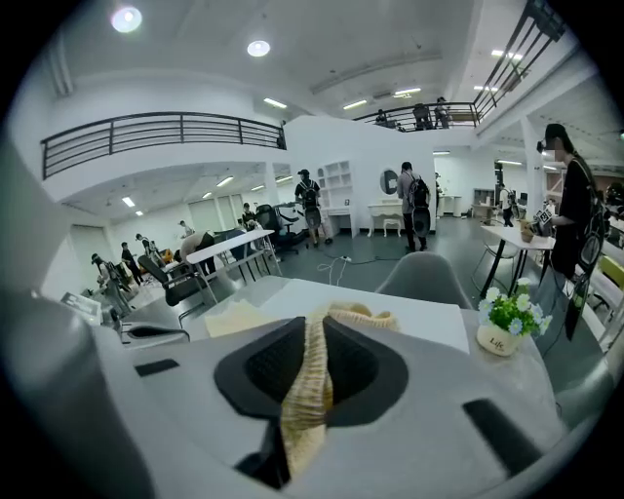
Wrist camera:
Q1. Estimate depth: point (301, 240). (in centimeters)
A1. Approximately 383.3 cm

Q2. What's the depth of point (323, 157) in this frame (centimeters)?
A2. Approximately 359.8 cm

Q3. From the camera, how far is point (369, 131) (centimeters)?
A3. Approximately 278.7 cm

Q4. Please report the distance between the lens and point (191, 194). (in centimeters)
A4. Approximately 420.5 cm

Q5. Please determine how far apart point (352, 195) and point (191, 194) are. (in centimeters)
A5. Approximately 542.5 cm

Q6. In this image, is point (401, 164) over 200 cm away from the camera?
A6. Yes

